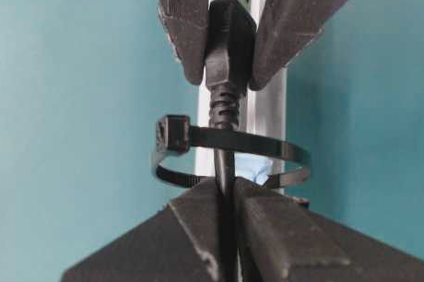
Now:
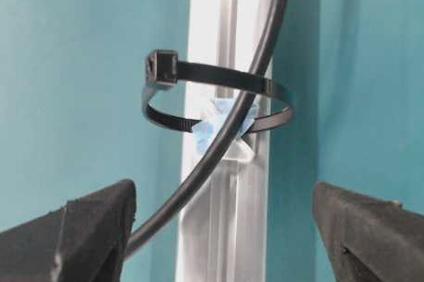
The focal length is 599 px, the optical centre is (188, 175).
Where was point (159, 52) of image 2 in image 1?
[170, 118]
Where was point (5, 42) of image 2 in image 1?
[11, 94]
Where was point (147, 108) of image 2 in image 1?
[157, 168]
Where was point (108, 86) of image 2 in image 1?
[115, 139]
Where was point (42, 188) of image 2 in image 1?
[46, 244]
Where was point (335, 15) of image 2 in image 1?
[347, 67]
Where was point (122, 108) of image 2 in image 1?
[129, 161]
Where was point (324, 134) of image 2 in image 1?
[338, 189]
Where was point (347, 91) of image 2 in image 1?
[361, 146]
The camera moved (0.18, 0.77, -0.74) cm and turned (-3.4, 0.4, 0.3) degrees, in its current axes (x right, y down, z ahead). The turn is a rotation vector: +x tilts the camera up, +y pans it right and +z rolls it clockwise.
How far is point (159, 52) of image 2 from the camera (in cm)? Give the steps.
Match in image 1: (170, 118)
Lens distortion: small
Without the rotation = (170, 118) rotated by (3.4, -0.4, -0.3) degrees = (165, 82)
Shift in y = 82 - 52 = 30 px
Pixels from centre = 82 - 175 = -93 px
Depth = (focal length * move down - pixels from centre * move ahead) / shift = (599 * 0.77 - (-93) * (-0.74)) / 30 = (461.23 - 68.82) / 30 = 392.41 / 30 = 13.1 cm
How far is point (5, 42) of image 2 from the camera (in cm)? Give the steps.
Match in image 1: (11, 94)
Lens distortion: small
Without the rotation = (11, 94) rotated by (3.4, -0.4, -0.3) degrees = (4, 58)
Shift in y = 58 - 42 = 16 px
Pixels from centre = 58 - 175 = -117 px
Depth = (focal length * move down - pixels from centre * move ahead) / shift = (599 * 0.77 - (-117) * (-0.74)) / 16 = (461.23 - 86.58) / 16 = 374.65 / 16 = 23.4 cm
